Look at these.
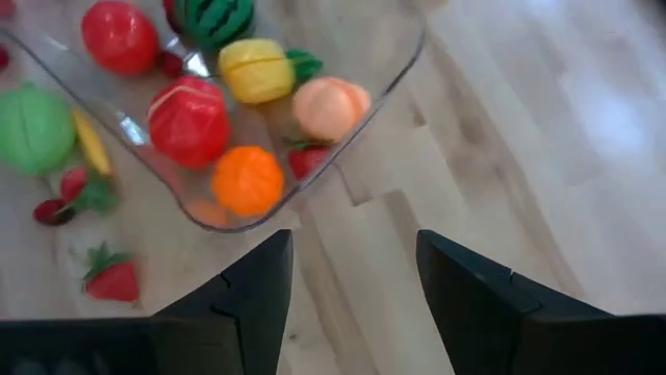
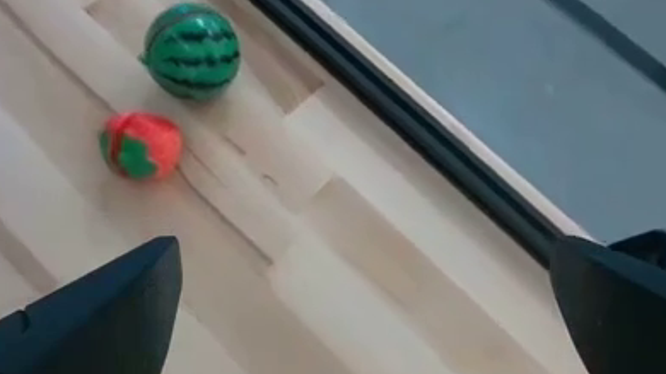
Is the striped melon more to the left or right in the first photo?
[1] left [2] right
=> [1]
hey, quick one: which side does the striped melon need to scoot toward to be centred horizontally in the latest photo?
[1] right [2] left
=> [1]
